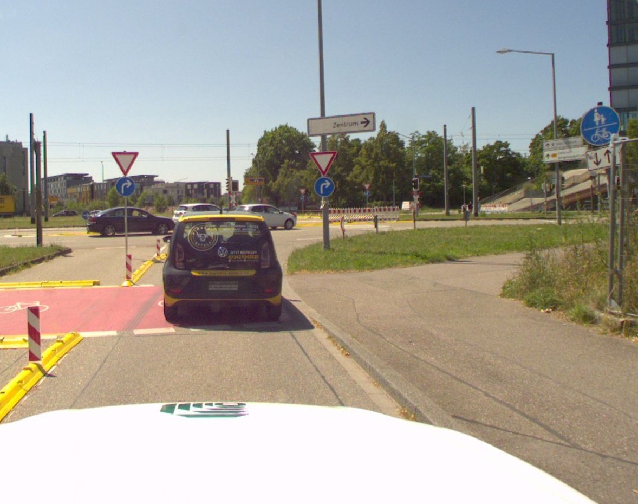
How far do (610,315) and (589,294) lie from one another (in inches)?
15.3

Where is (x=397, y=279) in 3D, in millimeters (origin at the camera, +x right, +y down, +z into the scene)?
(1385, 491, 11108)

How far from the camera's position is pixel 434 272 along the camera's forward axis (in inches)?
470

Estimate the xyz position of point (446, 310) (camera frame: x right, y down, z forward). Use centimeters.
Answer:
(153, 72, 757)

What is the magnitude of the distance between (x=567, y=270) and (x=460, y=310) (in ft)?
6.12

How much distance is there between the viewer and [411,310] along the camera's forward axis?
758 cm

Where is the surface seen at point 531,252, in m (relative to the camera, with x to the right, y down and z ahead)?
(2.86, -0.04, 8.42)

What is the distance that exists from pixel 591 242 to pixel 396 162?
213ft

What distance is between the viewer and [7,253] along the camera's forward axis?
46.5ft

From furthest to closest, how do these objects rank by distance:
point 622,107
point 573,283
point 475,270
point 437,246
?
point 622,107 → point 437,246 → point 475,270 → point 573,283

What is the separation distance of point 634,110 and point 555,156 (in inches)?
2216

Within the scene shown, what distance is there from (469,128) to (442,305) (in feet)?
133

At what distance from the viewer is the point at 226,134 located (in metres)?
50.6

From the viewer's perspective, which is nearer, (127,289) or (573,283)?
(573,283)

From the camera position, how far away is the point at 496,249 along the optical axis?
57.8 ft

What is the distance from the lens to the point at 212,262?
6.51 m

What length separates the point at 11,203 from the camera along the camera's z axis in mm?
66028

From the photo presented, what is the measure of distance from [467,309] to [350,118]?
9790 millimetres

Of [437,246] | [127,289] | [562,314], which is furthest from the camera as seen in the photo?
[437,246]

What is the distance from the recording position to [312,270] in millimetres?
12591

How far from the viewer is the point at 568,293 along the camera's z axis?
24.2 feet

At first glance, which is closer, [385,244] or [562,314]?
[562,314]
